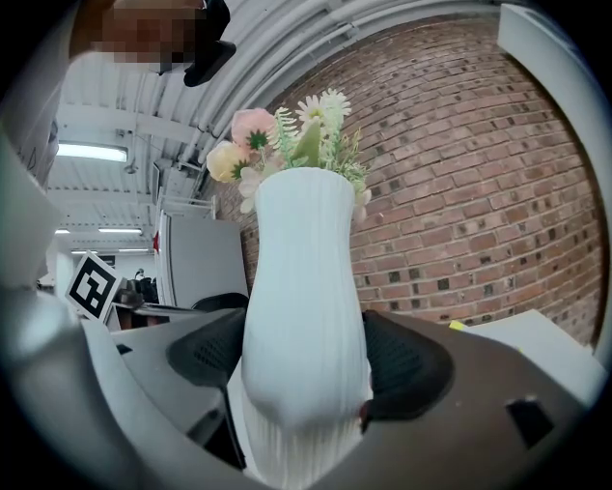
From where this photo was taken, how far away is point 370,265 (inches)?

22.5 inches, roughly.

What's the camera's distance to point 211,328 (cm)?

5.5 centimeters.

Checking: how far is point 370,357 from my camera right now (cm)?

Estimated at 6.9 centimeters.

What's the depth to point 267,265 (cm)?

The camera is 7.3 centimeters from point 267,265.

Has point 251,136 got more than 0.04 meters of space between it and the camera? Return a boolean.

True

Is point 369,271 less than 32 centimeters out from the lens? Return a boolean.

False

